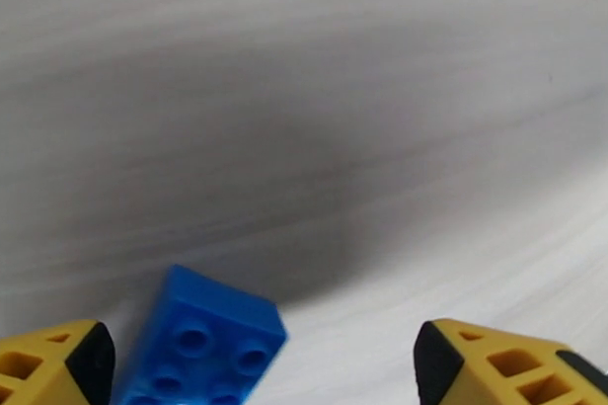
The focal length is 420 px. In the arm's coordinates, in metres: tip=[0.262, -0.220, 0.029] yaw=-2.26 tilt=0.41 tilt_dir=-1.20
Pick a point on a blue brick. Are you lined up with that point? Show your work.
Blue brick: at (193, 369)
Where the gripper would land: (259, 357)
Offset right in the picture ~ -0.016 m
Offset up in the picture ~ -0.003 m
Picture right, in the arm's axes = (cos(yaw), sin(yaw)) = (cos(-2.26), sin(-2.26)) = (-0.636, -0.772)
Picture up, in the arm's axes = (-sin(yaw), cos(yaw)) = (0.772, -0.636)
Move = offset right * picture right + offset up * picture up = -0.016 * (-0.636, -0.772) + (-0.003) * (0.772, -0.636) = (0.008, 0.014) m
New position = tip + move = (0.262, -0.220) + (0.008, 0.014) = (0.270, -0.206) m
Length of the move = sqrt(0.008**2 + 0.014**2) = 0.016 m
Lined up (within 0.02 m)? 0.016 < 0.02, so yes
